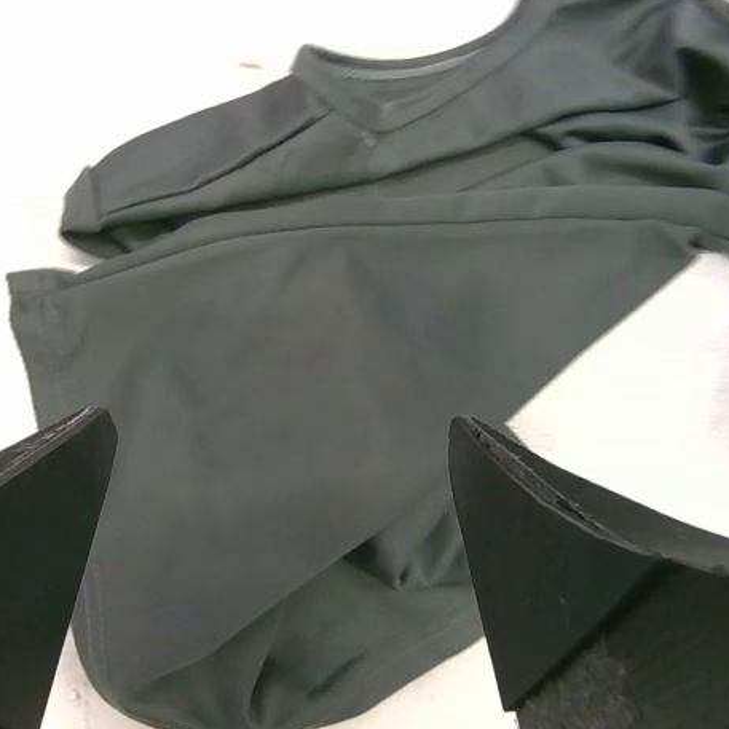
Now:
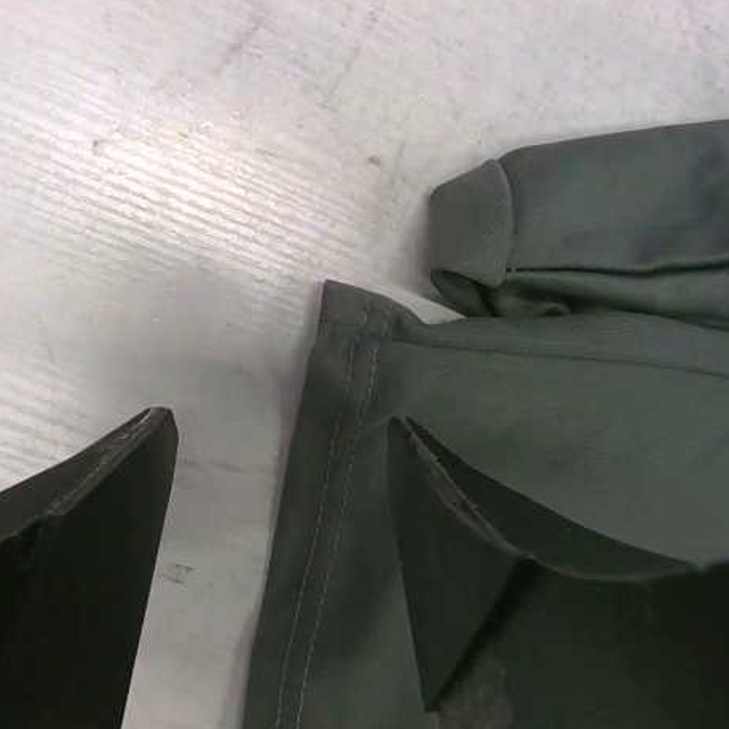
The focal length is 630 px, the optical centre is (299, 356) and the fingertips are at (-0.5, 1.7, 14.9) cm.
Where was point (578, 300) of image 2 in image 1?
[169, 221]
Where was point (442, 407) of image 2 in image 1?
[105, 315]
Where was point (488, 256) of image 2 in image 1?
[85, 213]
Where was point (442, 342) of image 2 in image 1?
[89, 278]
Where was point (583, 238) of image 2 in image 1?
[143, 184]
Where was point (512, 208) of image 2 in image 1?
[92, 184]
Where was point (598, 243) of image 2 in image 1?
[155, 183]
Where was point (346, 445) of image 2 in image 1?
[60, 369]
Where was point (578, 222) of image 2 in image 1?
[139, 177]
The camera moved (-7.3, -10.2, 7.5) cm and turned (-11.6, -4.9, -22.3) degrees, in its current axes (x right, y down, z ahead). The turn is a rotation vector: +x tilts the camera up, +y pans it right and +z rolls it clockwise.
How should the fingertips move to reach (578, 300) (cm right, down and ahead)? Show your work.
In image 1: (169, 221)
Lens distortion: small
With the camera's turn undone = (169, 221) rotated by (11.6, 4.9, 22.3) degrees = (306, 52)
Shift in x = 306 - 578 = -272 px
Pixels from centre = 306 - 299 = 7 px
Depth = (focal length * move right - pixels from centre * move ahead) / shift = (630 * (-7.3) - 7 * 7.5) / (-272) = (-4599 - 52.5) / (-272) = -4651.5 / (-272) = 17.1 cm
Right of the camera = (x - centre x) * depth / focal length = (578 - 299) * 17.1 / 630 = 7.6 cm
Down from the camera = (y - centre y) * depth / focal length = (300 - 356) * 17.1 / 630 = -1.5 cm
Offset = (right, down, depth) - fingertips = (7.6, -1.5, 17.1) - (-0.5, 1.7, 14.9) = (8.1, -3.2, 2.2) cm
Would the fingertips close on that exact spot? no
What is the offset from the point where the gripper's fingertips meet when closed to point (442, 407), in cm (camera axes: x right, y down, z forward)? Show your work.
In image 1: (105, 315)
Lens distortion: small
With the camera's turn undone = (105, 315) rotated by (11.6, 4.9, 22.3) degrees = (210, 126)
Shift in y = 126 - 407 = -281 px
Pixels from centre = 126 - 356 = -230 px
Depth = (focal length * move down - pixels from centre * move ahead) / shift = (630 * (-10.2) - (-230) * 7.5) / (-281) = (-6426 - (-1725)) / (-281) = -4701 / (-281) = 16.7 cm
Right of the camera = (x - centre x) * depth / focal length = (442 - 299) * 16.7 / 630 = 3.8 cm
Down from the camera = (y - centre y) * depth / focal length = (407 - 356) * 16.7 / 630 = 1.4 cm
Offset = (right, down, depth) - fingertips = (3.8, 1.4, 16.7) - (-0.5, 1.7, 14.9) = (4.3, -0.3, 1.8) cm
Would the fingertips close on that exact spot? no
